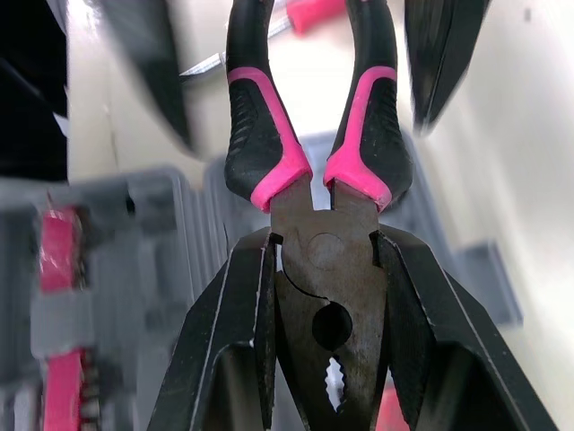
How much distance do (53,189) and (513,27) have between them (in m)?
0.313

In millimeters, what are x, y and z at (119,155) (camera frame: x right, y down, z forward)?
(-107, -39, 223)

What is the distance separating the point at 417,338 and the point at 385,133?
0.056 meters

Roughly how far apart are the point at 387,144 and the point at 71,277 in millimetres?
174

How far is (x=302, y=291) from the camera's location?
79mm

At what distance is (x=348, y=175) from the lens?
3.53 inches

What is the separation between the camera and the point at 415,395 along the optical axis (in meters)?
0.061

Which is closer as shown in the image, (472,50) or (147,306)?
(472,50)

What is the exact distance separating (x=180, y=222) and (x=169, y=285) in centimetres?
3.5

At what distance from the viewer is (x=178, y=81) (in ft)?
0.280

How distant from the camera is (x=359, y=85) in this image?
10.1 cm

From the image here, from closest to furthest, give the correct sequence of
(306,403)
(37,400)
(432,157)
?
1. (306,403)
2. (37,400)
3. (432,157)

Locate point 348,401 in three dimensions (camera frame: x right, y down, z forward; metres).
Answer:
(0.012, 0.037, 0.070)

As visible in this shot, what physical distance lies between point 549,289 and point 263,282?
190 millimetres

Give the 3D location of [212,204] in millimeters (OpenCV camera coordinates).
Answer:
(-41, -7, 192)

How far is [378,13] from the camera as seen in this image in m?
0.107

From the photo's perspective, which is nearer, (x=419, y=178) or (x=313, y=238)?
(x=313, y=238)

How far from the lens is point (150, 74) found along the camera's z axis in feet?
0.264

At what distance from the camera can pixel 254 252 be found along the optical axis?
0.079 meters

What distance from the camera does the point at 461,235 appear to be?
19.5cm

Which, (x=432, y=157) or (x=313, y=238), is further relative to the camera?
(x=432, y=157)

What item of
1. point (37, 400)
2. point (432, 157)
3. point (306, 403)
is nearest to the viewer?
point (306, 403)

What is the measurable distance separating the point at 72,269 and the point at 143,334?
0.168 ft
